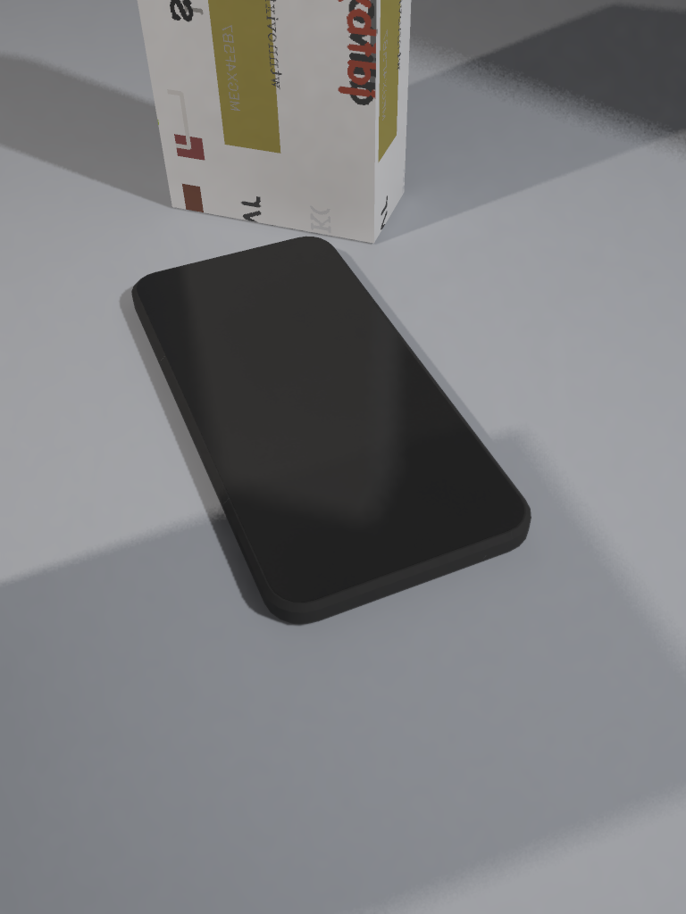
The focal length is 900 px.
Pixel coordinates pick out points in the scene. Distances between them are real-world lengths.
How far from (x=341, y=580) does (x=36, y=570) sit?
8.2 cm

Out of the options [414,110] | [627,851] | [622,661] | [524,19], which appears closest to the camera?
[627,851]

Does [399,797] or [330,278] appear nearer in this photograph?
[399,797]

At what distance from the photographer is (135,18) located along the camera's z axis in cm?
50.4

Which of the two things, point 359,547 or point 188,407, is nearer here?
point 359,547

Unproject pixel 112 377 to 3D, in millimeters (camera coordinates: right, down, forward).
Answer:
(-74, -26, 291)

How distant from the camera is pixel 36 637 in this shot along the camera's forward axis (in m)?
0.223

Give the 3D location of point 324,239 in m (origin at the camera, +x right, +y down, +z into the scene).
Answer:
(-0.007, -0.083, 0.345)

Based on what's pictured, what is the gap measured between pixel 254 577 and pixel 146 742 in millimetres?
48

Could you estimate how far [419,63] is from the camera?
45.6cm

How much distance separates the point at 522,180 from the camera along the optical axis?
1.225ft

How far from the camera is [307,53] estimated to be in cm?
29.8

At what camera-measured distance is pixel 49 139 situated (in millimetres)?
405

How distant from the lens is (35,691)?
0.213m

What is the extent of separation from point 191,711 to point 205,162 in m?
0.217

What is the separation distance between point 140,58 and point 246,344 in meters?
0.257

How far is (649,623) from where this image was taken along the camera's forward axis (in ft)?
0.731

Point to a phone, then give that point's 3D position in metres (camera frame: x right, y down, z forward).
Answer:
(322, 430), at (-0.006, -0.008, 0.260)
